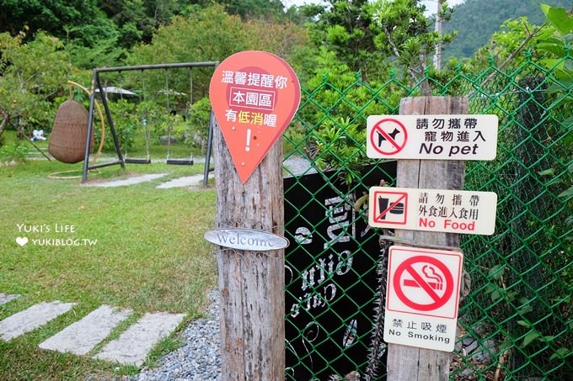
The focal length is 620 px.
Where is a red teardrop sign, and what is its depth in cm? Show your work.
Location: (253, 104)
Opposite edges: (244, 182), (259, 52)
Size in pixels = sqrt((259 - 244)**2 + (182 - 52)**2) = 131 px
True size ~ 30.0 cm
Depth = focal length * true size / size in pixels = 620 * 30.0 / 131 = 142.0 cm
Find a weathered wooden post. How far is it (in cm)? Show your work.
Location: (425, 180)
Opposite edges: (417, 379), (435, 97)
Size in pixels = sqrt((435 - 417)**2 + (379 - 97)**2) = 283 px
True size ~ 63.6 cm
Depth = focal length * true size / size in pixels = 620 * 63.6 / 283 = 139.3 cm
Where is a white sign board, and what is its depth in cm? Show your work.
Location: (431, 137)
Opposite edges: (367, 137), (495, 137)
Size in pixels = 495 - 367 = 128 px
True size ~ 28.1 cm
Depth = focal length * true size / size in pixels = 620 * 28.1 / 128 = 136.1 cm
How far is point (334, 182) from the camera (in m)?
1.662
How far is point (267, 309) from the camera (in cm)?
149.4
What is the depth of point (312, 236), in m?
1.698
